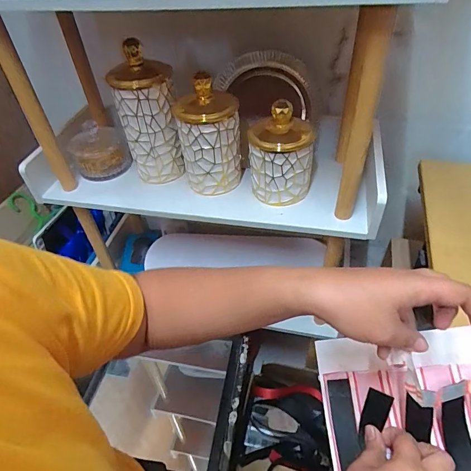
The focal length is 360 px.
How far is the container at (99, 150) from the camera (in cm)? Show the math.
Endpoints: (66, 150), (129, 150)
Real span ≈ 12.2 cm
Span in the image = 129 - 66 = 63 px
Depth = focal length · real span / span in the image = 360 · 12.2 / 63 = 69.7 cm
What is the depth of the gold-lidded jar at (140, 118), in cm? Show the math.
Endpoints: (126, 38), (174, 180)
Real span ≈ 26.5 cm
Span in the image = √((174 - 126)² + (180 - 38)²) = 150 px
Depth = focal length · real span / span in the image = 360 · 26.5 / 150 = 63.6 cm
